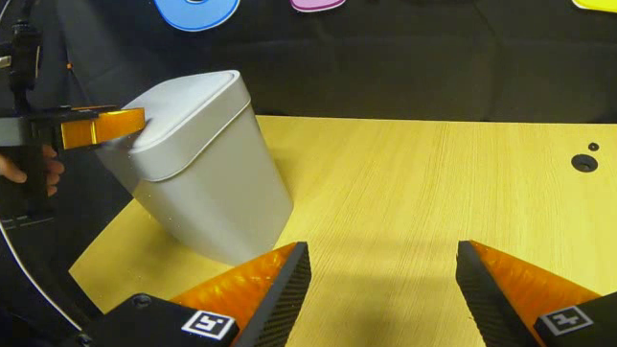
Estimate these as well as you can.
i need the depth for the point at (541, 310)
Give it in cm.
7.1 cm
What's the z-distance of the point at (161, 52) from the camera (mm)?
736 mm
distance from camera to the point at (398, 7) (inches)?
16.3 in
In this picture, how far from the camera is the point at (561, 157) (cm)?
41.9 cm
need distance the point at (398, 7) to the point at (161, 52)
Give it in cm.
66.0 cm
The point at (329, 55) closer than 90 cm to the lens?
yes
